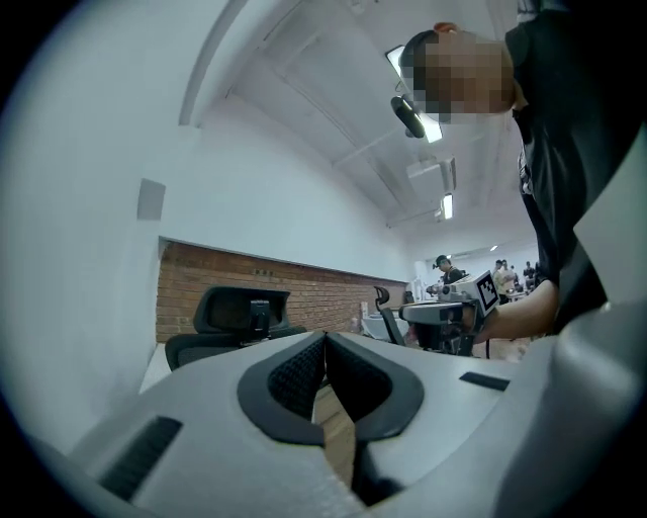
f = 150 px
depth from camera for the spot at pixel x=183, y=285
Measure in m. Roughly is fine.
Estimated at 0.82 m.
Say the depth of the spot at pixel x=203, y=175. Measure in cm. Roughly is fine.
Looks like 89 cm.
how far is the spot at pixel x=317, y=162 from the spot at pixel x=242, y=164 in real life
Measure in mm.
My estimate is 1189 mm.
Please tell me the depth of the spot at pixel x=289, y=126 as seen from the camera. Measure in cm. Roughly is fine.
Roughly 164 cm.
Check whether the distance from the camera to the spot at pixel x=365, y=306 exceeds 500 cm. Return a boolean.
false
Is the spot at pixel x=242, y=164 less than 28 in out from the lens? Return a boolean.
false
